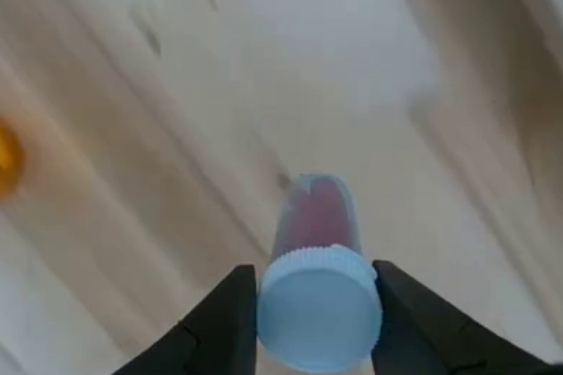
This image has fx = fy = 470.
<question>Ignore everything else; how wide is the white cap at (x=319, y=309) (mm)?</question>
<answer>Roughly 23 millimetres.</answer>
<question>What distance separates the white cap at (x=319, y=309) from the camera (mm)?</question>
<answer>Roughly 88 millimetres.</answer>
